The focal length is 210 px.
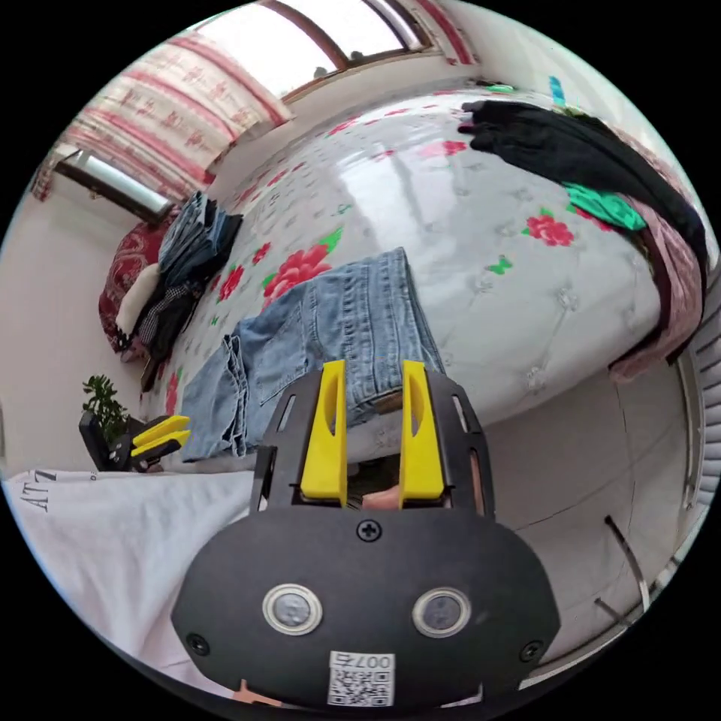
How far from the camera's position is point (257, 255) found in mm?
631

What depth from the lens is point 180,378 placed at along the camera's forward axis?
0.724 metres

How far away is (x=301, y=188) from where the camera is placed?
67.3cm

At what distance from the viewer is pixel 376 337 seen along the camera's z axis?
26.1 centimetres

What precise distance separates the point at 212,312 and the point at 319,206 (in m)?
0.572

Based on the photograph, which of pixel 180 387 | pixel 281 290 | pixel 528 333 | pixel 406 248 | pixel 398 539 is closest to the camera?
pixel 398 539

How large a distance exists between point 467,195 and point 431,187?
9.4cm

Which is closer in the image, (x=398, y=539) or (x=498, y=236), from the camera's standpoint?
(x=398, y=539)

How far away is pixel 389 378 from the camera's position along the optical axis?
9.00 inches

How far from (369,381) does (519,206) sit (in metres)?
0.423

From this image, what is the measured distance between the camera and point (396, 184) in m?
0.413

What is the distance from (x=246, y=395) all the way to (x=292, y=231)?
50.9cm

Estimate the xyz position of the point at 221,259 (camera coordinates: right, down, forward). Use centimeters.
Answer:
(-67.0, -51.4, 79.2)

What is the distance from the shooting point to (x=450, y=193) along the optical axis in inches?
13.07

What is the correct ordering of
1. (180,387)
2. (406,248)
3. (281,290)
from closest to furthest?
(406,248)
(281,290)
(180,387)

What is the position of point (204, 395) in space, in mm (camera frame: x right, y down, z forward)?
(-471, 80, 521)

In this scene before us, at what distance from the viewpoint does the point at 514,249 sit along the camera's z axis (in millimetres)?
248

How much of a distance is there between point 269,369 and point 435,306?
0.315m

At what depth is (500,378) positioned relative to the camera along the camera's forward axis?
0.734 ft

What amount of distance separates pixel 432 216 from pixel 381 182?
252 millimetres

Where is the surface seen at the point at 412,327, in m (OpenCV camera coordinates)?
(0.058, -0.048, 0.243)

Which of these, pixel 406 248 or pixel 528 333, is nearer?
pixel 528 333

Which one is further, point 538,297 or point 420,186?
point 420,186
